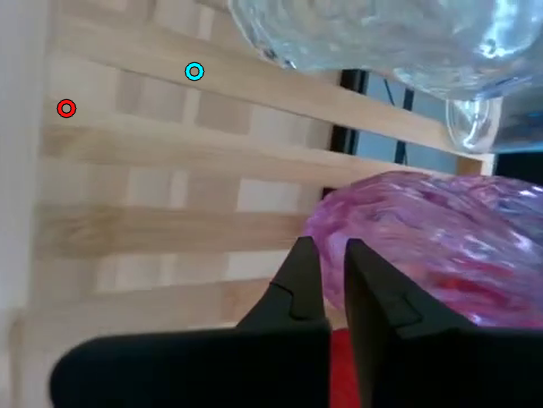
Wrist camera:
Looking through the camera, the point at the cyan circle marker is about 11.5 cm away.
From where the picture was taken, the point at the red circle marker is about 9.9 cm away.
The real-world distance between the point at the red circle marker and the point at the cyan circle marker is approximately 3.8 cm.
